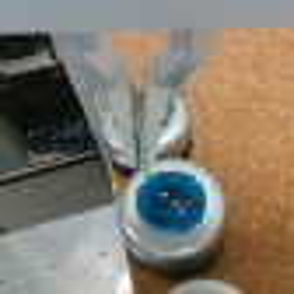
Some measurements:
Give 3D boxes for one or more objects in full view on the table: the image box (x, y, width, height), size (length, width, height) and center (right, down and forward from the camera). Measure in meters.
silver round container: [119, 158, 109, 115], [0.063, 0.062, 0.042], [0.018, 0.047, 0.233] m

